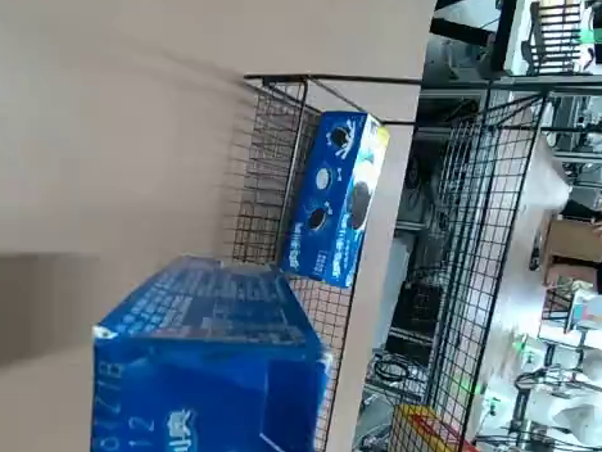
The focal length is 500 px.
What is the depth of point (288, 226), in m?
0.521
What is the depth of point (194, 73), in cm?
38.0
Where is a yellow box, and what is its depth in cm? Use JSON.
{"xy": [421, 441], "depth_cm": 43.9}
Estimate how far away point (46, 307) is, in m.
0.318
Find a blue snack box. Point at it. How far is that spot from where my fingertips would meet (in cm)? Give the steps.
Where the fingertips would meet: at (218, 437), depth ≈ 15.6 cm
Blue snack box: at (208, 388), depth ≈ 8.9 cm
Ahead = object depth - fingertip depth = 8.9 - 15.6 = -6.7 cm
Right of the fingertips ≈ 0.2 cm
Down from the fingertips ≈ -3.2 cm
Distance = √(ahead² + right² + down²) = √((-6.7)² + 0.2² + (-3.2)²) = 7.4 cm
